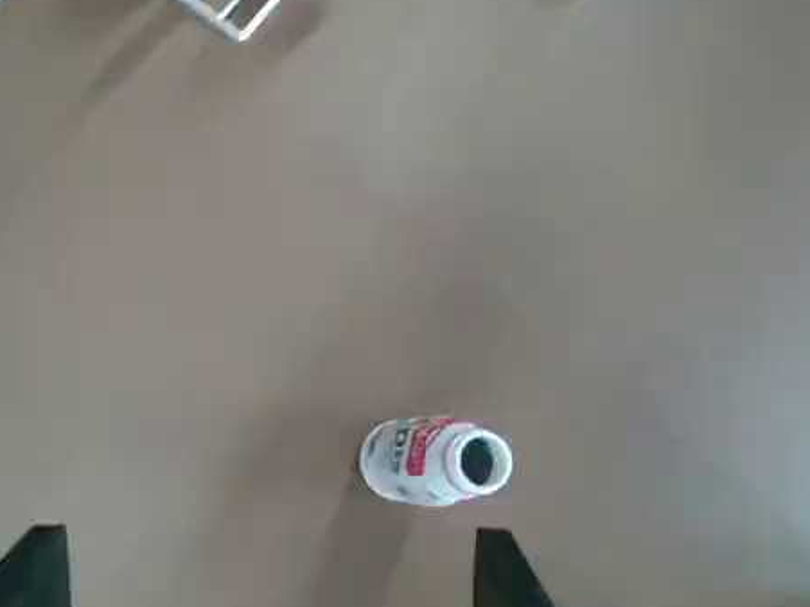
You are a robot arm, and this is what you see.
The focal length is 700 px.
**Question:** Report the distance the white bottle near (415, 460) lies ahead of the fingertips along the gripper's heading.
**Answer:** 29.7 centimeters

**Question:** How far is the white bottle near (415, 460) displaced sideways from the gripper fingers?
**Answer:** 7.0 centimeters right

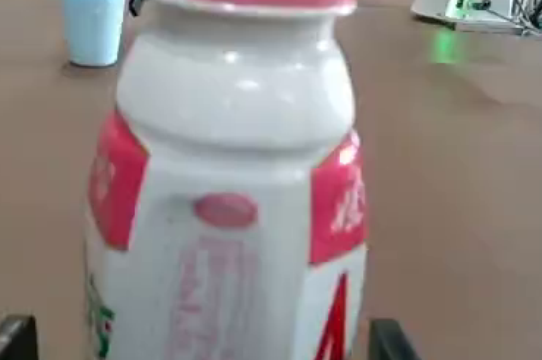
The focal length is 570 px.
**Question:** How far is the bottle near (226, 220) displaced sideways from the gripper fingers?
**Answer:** 0.7 centimeters right

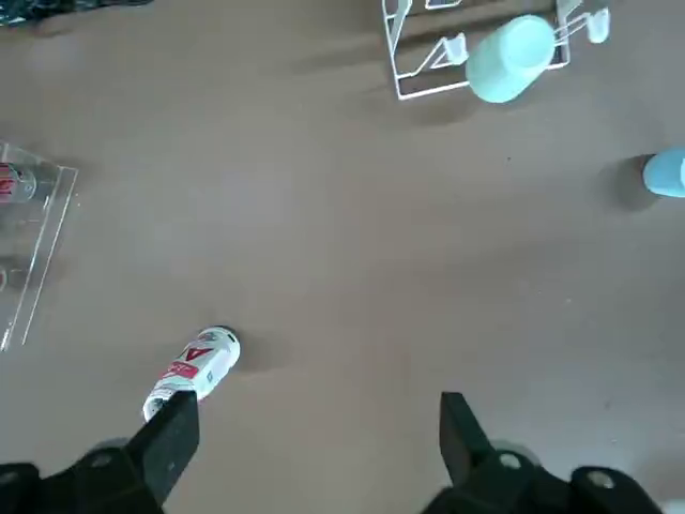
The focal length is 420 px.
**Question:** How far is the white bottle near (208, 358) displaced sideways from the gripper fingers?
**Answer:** 16.9 centimeters left

